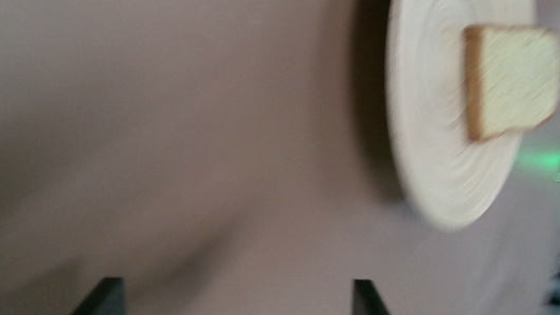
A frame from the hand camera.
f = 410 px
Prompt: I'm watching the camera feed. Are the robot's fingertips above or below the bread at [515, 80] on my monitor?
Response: The robot's fingertips appear below the bread at [515, 80] in the photo.

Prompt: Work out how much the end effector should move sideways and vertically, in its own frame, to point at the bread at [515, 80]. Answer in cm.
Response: It's 27.2 cm right and 9.6 cm up.

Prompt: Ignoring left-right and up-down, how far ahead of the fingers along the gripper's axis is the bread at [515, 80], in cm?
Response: 27.0 cm in the pointing direction.

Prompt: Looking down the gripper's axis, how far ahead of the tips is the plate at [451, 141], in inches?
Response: Approx. 9.1 in.

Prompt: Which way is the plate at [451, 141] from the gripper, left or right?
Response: Should be right.

